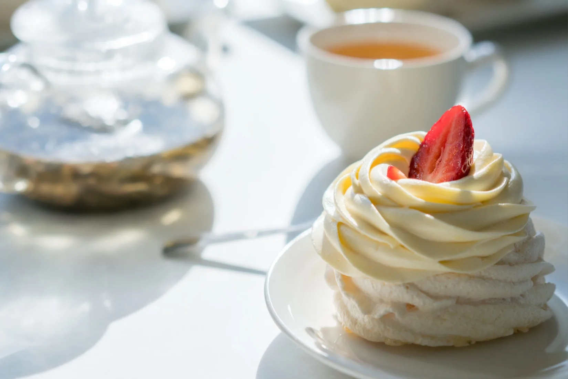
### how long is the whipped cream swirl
~75 millimetres.

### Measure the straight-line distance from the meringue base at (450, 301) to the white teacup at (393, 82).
~149 millimetres.

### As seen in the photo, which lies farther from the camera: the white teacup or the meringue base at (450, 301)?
The white teacup.

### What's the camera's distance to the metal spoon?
~434 millimetres.

